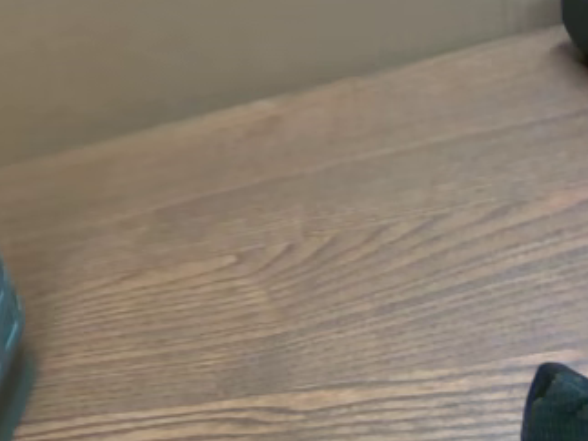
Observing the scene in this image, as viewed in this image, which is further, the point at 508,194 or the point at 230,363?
the point at 508,194

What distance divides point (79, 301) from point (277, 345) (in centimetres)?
16.0

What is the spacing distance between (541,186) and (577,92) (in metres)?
0.127

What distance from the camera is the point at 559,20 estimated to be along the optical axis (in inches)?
23.11

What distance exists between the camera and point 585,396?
8.2 centimetres

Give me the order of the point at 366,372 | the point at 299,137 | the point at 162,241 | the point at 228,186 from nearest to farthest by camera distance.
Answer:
1. the point at 366,372
2. the point at 162,241
3. the point at 228,186
4. the point at 299,137

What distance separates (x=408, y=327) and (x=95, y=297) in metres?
0.215

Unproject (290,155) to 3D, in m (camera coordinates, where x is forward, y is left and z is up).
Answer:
(0.507, 0.005, 0.055)

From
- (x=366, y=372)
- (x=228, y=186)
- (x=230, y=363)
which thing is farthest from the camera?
(x=228, y=186)

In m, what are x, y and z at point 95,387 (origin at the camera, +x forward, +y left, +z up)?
(0.336, 0.116, -0.097)

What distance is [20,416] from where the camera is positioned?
328mm

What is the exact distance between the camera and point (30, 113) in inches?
25.45

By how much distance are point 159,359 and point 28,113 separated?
0.432 m

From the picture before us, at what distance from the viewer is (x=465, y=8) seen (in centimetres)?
58.0

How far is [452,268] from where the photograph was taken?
35.3 centimetres

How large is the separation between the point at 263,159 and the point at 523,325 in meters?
0.264

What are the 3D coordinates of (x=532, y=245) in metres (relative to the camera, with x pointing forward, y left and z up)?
(0.355, -0.131, -0.013)

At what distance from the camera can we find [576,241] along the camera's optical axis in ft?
1.149

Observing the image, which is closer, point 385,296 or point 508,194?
point 385,296

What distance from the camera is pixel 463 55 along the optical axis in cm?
58.4

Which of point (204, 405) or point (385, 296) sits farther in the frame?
point (385, 296)

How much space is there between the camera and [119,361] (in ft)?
1.145

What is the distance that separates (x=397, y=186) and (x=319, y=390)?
178mm
